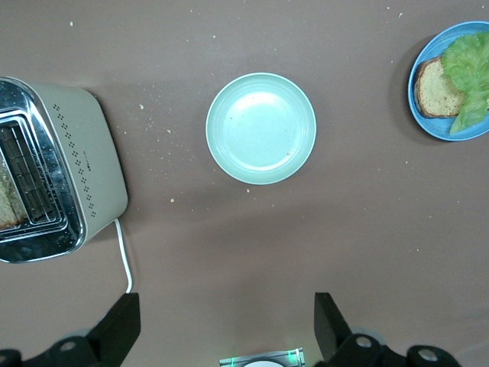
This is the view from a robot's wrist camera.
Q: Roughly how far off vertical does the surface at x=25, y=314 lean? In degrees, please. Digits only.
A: 90
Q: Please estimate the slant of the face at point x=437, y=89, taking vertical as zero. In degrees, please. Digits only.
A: 89
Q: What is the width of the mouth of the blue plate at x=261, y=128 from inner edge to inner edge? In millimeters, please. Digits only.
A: 186
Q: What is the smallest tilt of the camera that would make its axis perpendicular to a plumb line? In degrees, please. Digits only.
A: 77
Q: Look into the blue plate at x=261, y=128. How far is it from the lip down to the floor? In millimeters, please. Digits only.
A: 15
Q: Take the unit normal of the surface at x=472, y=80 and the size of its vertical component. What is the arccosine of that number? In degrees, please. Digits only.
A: 2
